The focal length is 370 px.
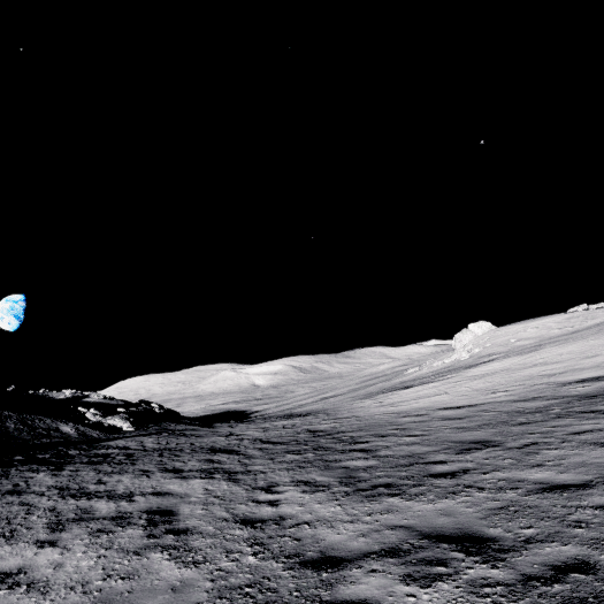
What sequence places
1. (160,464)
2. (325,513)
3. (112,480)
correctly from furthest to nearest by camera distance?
(160,464) > (112,480) > (325,513)

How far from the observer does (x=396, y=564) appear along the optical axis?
4.35 meters

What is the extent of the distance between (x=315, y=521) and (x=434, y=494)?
7.52 ft

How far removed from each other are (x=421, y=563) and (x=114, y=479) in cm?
949

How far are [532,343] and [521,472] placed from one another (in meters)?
31.2

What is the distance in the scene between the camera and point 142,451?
15395mm

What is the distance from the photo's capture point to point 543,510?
5.25 m

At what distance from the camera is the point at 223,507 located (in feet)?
24.0

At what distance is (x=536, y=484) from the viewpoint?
630 centimetres

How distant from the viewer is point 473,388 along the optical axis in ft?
71.1

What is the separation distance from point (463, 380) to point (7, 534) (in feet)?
84.0

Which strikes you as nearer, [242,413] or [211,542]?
[211,542]

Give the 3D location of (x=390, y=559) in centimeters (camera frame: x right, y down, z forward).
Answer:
(114, 333, 449)

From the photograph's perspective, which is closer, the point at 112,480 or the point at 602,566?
the point at 602,566

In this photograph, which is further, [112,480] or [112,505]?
[112,480]

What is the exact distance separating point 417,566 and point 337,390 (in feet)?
202

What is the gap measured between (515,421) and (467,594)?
9650mm

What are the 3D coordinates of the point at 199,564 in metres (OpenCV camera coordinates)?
(-1.48, 3.82, 5.02)

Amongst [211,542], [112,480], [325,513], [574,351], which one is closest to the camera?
[211,542]

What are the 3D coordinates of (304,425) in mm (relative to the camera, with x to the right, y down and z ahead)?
(128, 7061, 20201)

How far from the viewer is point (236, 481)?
929cm

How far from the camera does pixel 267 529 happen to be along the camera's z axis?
6032 millimetres

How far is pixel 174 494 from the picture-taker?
856 cm
